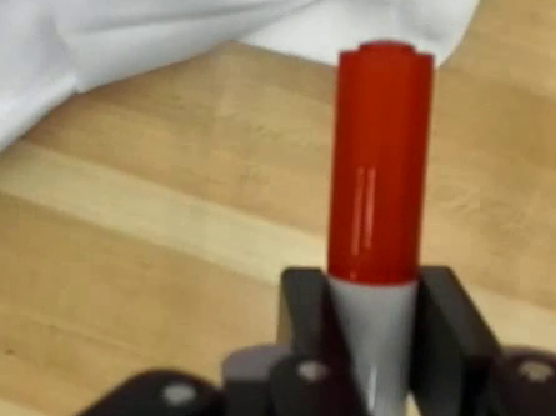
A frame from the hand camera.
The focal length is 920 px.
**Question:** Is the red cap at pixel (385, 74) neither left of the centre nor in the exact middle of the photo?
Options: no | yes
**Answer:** yes

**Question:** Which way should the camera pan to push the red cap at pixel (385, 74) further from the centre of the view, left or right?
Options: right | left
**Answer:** left

